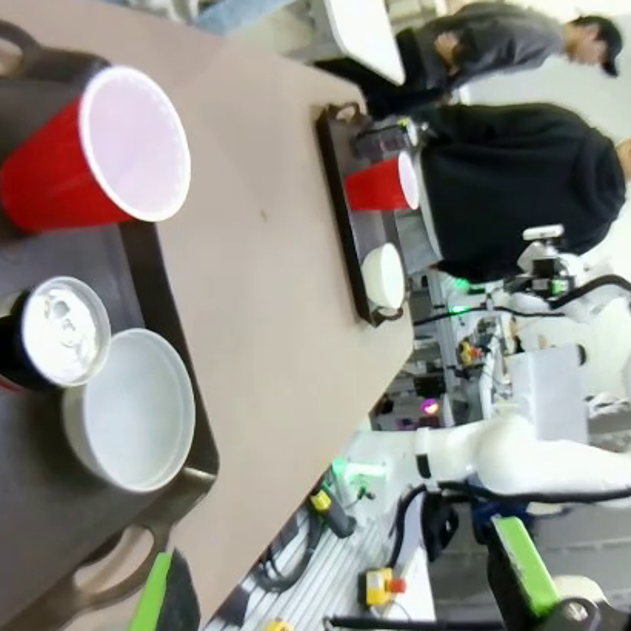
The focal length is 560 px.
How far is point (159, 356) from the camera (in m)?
0.416
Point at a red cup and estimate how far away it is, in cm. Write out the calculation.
Position in the image: (385, 185)
Edge pixels: (378, 163), (385, 210)
Size in the image = √((385 − 378)² + (210 − 163)²) = 48 px
True size ≈ 8.1 cm
Depth = focal length × true size / size in the image = 560 × 8.1 / 48 = 94.5 cm
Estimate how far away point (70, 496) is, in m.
0.390
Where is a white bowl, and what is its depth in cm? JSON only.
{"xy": [128, 419], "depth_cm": 41.1}
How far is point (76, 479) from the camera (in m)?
0.399
